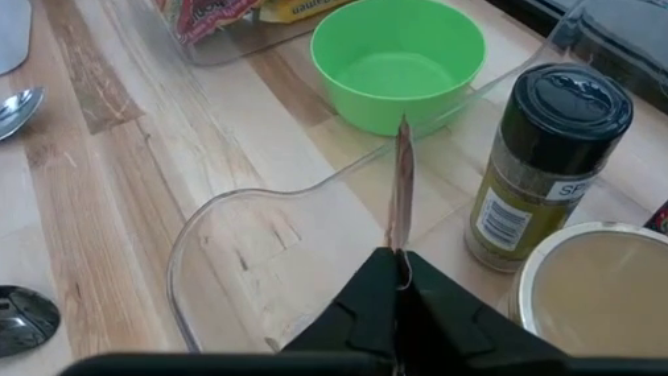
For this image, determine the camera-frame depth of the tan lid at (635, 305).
Approximately 10.4cm.
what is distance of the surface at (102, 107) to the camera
Approximately 34.1cm.
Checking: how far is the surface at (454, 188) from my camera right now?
Approximately 27.0cm.
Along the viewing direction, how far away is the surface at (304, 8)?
Approximately 37.4cm.
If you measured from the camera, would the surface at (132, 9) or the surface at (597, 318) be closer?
The surface at (597, 318).
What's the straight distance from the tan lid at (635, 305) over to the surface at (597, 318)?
Approximately 1.1cm.
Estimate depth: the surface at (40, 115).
Approximately 34.0cm.
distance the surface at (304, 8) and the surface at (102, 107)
Approximately 18.3cm.
